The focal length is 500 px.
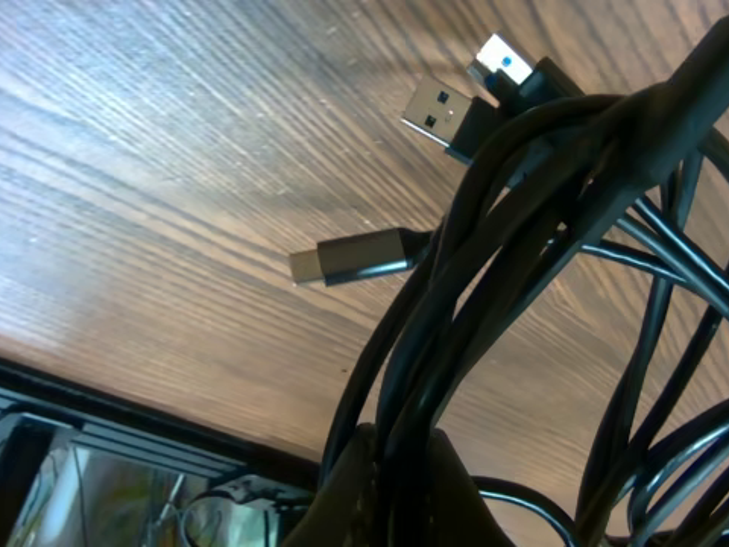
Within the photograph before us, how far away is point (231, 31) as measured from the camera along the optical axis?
172 millimetres

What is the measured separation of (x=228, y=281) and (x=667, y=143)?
9.34 inches

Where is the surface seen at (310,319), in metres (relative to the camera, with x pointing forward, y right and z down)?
(0.300, -0.032, 0.028)

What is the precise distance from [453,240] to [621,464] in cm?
8.9

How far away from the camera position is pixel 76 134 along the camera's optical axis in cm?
20.6

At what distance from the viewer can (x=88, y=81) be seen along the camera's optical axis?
18.9 centimetres

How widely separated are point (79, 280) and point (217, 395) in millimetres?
138

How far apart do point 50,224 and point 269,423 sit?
230 mm

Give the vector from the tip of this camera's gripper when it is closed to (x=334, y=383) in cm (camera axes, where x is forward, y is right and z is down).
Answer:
(26.3, -2.8, 4.5)

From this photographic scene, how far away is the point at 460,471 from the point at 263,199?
0.180 metres

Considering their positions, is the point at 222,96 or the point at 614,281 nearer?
the point at 222,96

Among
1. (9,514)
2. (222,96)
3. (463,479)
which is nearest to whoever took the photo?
(463,479)

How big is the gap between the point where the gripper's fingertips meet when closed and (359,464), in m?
0.022

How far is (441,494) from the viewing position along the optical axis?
65 mm

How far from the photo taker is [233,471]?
42.8 cm

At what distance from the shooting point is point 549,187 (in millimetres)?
76

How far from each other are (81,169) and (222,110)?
0.072 metres

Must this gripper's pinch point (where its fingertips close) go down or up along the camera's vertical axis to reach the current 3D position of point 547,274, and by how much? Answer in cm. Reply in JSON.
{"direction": "up", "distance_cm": 3.4}

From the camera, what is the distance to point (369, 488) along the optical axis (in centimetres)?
7.2

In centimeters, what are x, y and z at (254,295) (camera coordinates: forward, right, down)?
(28.2, -6.1, 1.2)

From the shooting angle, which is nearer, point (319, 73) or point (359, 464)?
point (359, 464)

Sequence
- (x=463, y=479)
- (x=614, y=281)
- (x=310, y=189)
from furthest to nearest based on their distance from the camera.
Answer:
(x=614, y=281) → (x=310, y=189) → (x=463, y=479)

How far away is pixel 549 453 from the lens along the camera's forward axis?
1.538ft

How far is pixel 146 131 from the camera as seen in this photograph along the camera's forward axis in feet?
0.670

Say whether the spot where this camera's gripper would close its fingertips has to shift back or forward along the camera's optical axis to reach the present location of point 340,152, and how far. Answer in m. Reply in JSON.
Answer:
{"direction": "forward", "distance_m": 0.114}

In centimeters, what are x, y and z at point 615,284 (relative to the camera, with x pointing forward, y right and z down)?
(27.2, 14.5, 0.7)

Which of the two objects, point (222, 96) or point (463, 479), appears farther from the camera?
point (222, 96)
